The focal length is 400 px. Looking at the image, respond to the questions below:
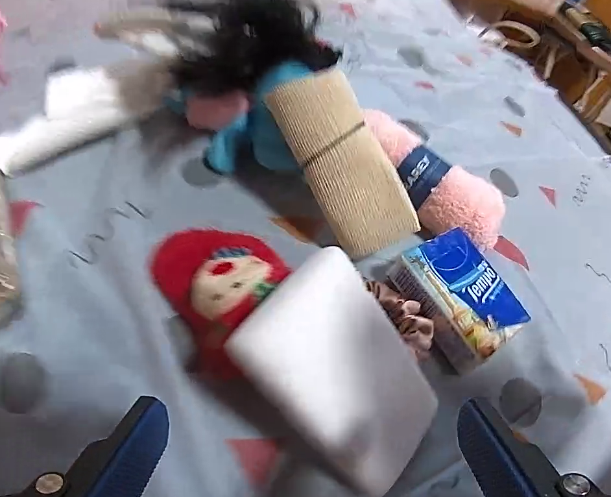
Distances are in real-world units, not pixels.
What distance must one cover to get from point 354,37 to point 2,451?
467 mm

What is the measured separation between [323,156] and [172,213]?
9.7 cm

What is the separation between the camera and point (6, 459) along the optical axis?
0.429 ft

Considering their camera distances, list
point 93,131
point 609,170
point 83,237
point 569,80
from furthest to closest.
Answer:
1. point 569,80
2. point 609,170
3. point 93,131
4. point 83,237

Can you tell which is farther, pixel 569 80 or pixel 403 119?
pixel 569 80

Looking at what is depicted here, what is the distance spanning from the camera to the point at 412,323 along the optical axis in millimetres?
204

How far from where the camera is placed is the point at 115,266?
20.4cm

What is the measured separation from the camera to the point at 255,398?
0.181 m

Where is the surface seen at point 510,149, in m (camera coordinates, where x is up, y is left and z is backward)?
(0.106, -0.210, -0.365)

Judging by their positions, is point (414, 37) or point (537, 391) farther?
point (414, 37)

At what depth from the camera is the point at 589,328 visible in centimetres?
25.4

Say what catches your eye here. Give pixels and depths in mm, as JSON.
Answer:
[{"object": "Tempo tissue pack", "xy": [466, 306], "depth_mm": 207}, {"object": "beige rolled cloth", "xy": [343, 170], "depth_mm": 223}, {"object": "pink rolled towel", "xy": [447, 193], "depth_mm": 252}, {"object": "brown scrunchie", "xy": [405, 319], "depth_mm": 207}, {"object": "white sponge block", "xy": [333, 374], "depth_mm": 153}, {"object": "red-haired doll", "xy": [220, 296], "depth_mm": 169}]

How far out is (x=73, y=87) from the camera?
0.761ft

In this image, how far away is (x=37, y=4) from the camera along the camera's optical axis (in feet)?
1.220

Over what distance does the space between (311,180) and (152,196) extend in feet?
0.327

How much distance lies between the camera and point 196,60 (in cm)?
22.0

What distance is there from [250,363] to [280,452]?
6.1 centimetres

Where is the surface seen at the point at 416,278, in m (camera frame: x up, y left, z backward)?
(-0.016, -0.062, -0.217)
